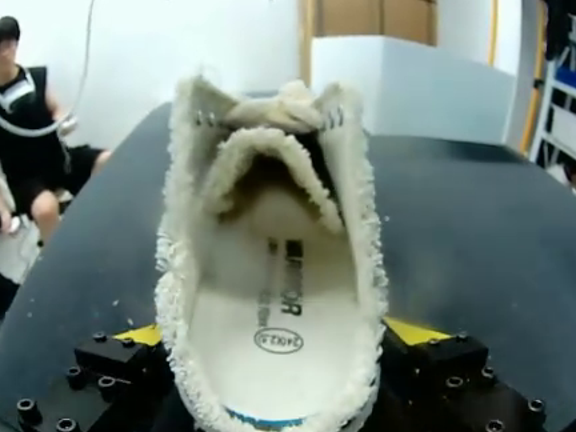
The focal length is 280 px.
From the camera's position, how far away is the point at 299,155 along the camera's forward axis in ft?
0.381

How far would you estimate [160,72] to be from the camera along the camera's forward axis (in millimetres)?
1255

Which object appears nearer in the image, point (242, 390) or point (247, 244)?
point (242, 390)

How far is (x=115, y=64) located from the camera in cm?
116.1

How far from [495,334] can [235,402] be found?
0.137m

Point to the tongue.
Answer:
(263,162)

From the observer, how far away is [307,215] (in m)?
0.153

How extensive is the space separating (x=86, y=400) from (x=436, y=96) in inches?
18.11

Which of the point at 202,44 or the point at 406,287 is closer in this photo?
the point at 406,287

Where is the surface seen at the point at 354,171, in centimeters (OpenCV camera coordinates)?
(2.4, -1.6, 9.9)

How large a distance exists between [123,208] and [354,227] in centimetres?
20.5

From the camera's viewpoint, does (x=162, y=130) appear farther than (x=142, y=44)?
No

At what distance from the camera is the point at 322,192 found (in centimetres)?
12.6

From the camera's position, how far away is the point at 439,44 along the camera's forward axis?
1307 mm

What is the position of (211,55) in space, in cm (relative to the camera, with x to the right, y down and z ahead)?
(-39.2, -83.2, 125.6)

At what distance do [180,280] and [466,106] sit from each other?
0.463m

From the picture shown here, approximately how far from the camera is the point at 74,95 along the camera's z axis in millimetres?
1181

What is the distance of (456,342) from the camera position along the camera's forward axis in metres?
0.070
